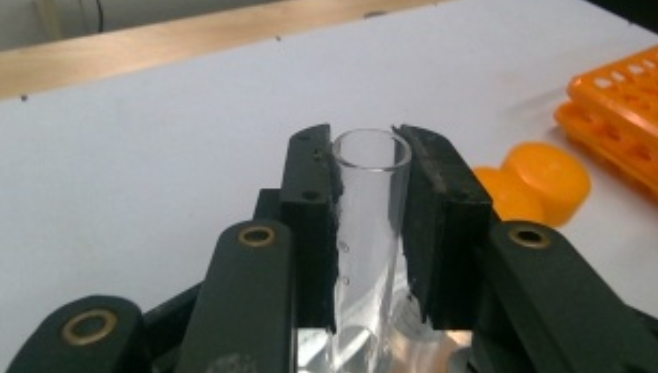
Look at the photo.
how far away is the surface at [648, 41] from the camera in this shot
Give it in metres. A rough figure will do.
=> That's 0.49m.
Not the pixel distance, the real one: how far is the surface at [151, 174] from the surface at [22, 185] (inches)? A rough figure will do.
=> ~3in
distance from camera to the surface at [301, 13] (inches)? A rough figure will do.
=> It's about 19in away.
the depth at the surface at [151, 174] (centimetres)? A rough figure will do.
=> It's 27cm away.
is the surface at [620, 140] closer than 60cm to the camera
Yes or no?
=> Yes.
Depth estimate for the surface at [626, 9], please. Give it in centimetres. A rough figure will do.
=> That's 105cm.
